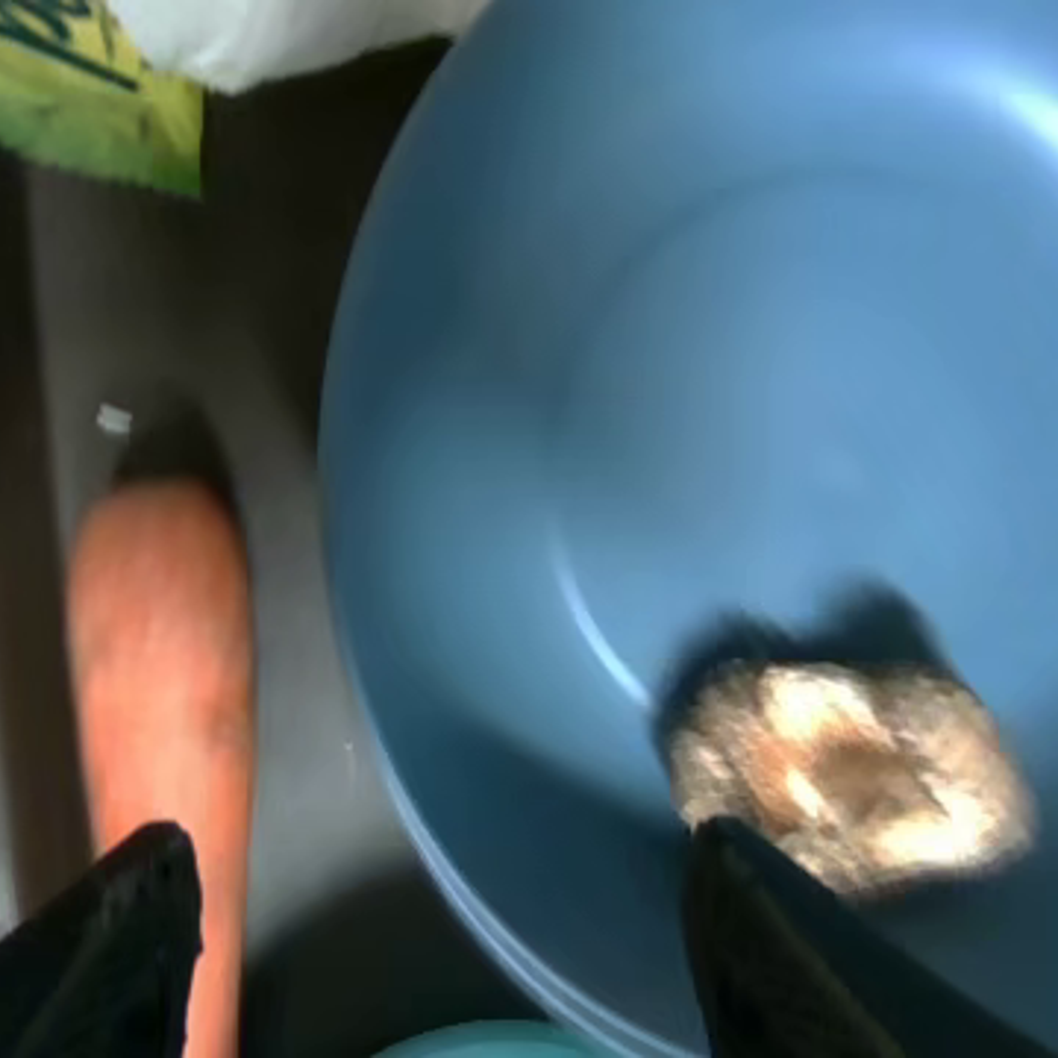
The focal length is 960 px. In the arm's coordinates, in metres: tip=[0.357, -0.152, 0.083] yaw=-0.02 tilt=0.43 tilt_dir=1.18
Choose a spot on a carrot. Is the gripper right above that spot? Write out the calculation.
Carrot: pixel (157, 568)
Spot straight below the gripper: (391, 760)
Offset right in the picture ≈ -0.034 m
Offset up in the picture ≈ 0.024 m
Picture right, in the arm's axes = (cos(yaw), sin(yaw)) = (cos(-0.02), sin(-0.02)) = (1.000, -0.020)
Picture up, in the arm's axes = (-sin(yaw), cos(yaw)) = (0.020, 1.000)
Move = offset right × picture right + offset up × picture up = -0.034 × (1.000, -0.020) + 0.024 × (0.020, 1.000) = (-0.034, 0.025) m
Goal = tip + move = (0.357, -0.152) + (-0.034, 0.025) = (0.323, -0.127) m
Distance to move = √((-0.034)² + 0.025²) = 0.042 m
Lined up (within 0.02 m)? 0.042 ≥ 0.02, so no
